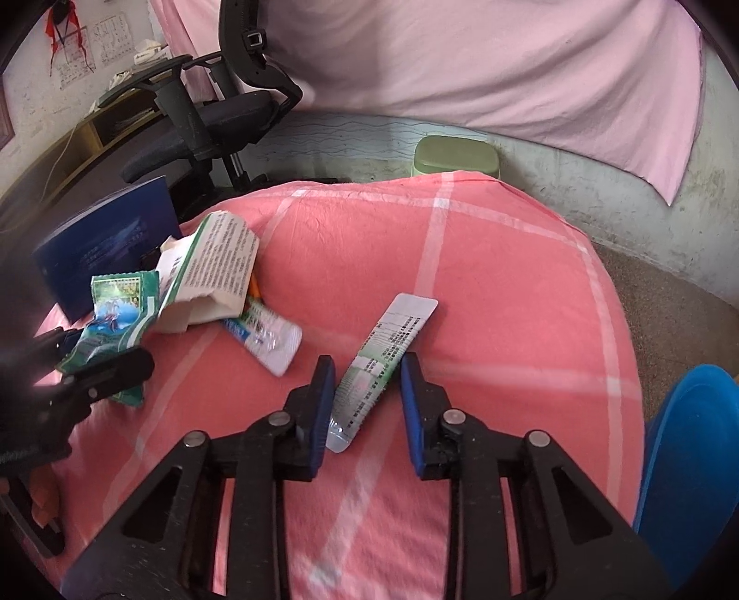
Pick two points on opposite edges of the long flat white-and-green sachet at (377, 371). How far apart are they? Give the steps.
Real size ≈ 1.7 cm
Edges: (355, 357), (390, 379)
Size in pixels = sqrt((390 - 355)^2 + (379 - 357)^2) = 41 px
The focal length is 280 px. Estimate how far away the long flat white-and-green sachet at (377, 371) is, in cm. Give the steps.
Distance from the camera = focal length * real size / size in pixels = 280 * 1.7 / 41 = 11.6 cm
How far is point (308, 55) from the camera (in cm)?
65.4
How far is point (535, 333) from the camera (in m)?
0.11
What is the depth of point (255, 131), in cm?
59.4
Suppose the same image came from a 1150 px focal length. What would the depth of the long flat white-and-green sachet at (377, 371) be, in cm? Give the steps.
Distance from the camera = focal length * real size / size in pixels = 1150 * 1.7 / 41 = 47.7 cm
